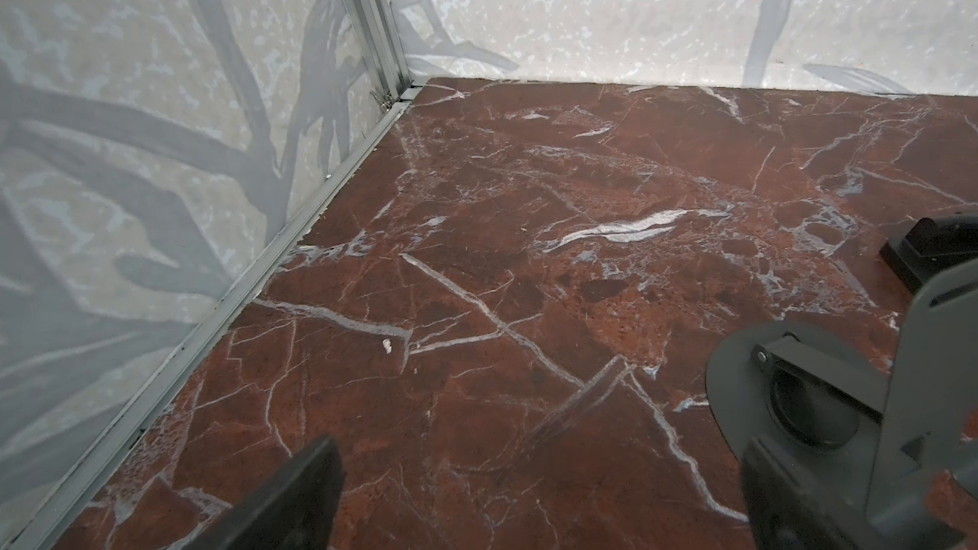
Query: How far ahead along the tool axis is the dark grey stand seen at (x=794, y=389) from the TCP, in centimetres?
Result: 7.2
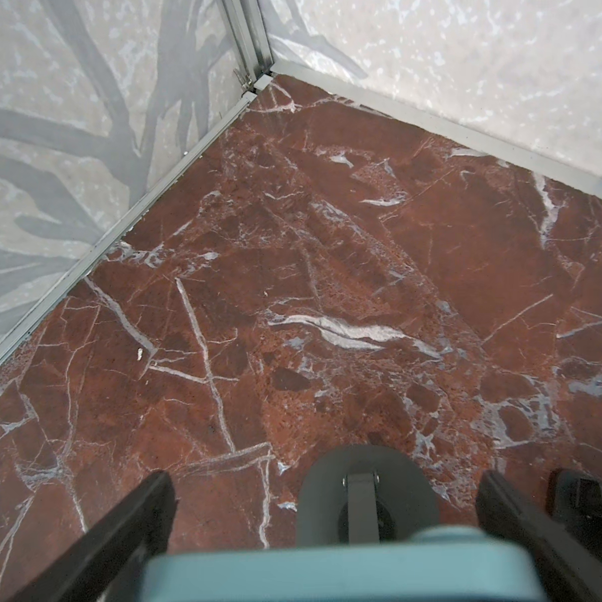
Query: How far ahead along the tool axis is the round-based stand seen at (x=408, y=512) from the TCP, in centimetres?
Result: 5.9
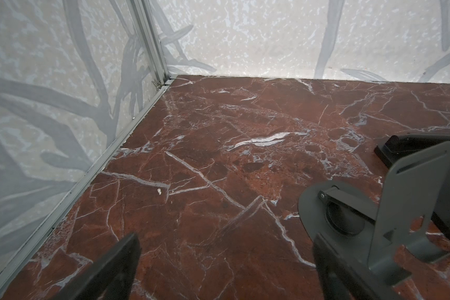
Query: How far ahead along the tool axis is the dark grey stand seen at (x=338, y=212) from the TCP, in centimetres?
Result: 7.0
